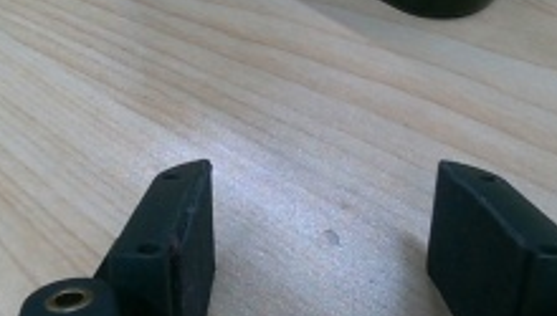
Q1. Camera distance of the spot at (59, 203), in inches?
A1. Approx. 4.6 inches.

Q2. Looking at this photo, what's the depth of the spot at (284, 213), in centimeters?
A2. Approx. 11.6 centimeters.

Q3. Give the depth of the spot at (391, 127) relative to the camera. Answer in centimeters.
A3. Approx. 12.8 centimeters.

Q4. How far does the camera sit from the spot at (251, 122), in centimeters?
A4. Approx. 12.9 centimeters.

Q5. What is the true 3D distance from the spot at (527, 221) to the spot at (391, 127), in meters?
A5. Approx. 0.055 meters.

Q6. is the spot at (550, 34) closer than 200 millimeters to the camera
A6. Yes.

